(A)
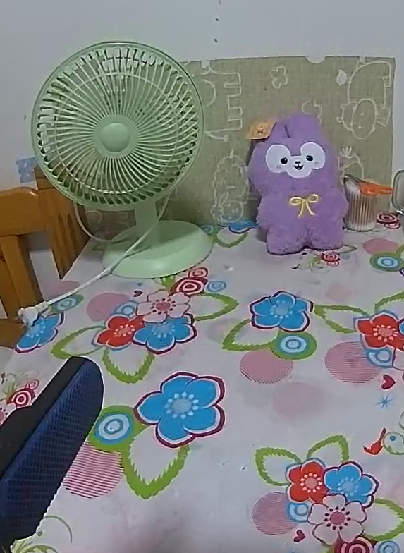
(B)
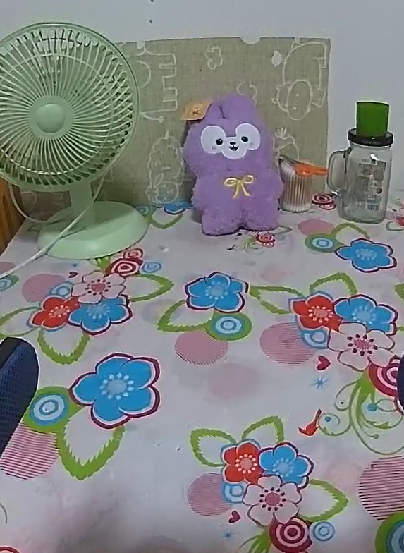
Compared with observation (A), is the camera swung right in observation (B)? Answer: Yes.
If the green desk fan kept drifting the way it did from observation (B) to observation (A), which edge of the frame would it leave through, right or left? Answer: Right.
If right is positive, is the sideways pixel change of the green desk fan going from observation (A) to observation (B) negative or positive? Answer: Negative.
